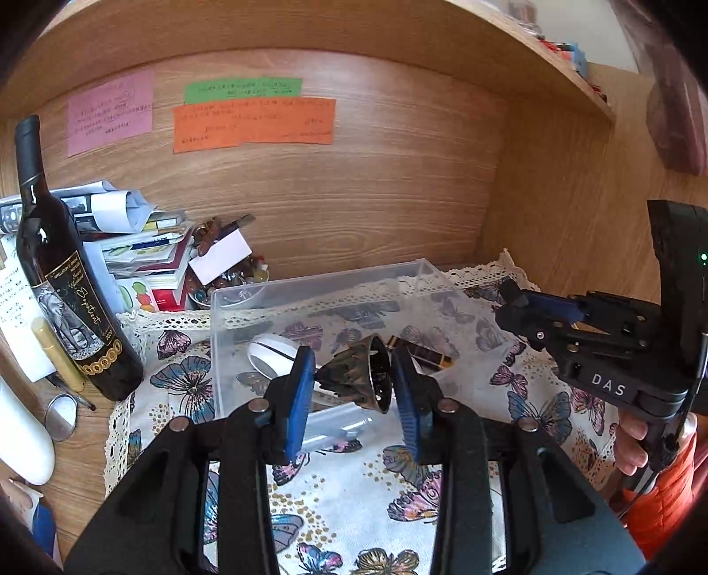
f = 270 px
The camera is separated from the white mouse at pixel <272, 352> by 0.236 m.
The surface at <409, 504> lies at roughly 0.163 m from the camera.
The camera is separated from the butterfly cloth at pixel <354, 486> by 0.174 m.
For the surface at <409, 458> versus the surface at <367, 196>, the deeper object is the surface at <367, 196>.
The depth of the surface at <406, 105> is 0.323 m.
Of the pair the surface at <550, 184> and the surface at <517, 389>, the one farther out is the surface at <550, 184>.
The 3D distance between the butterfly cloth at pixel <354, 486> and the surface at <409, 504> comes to 0.048 m.
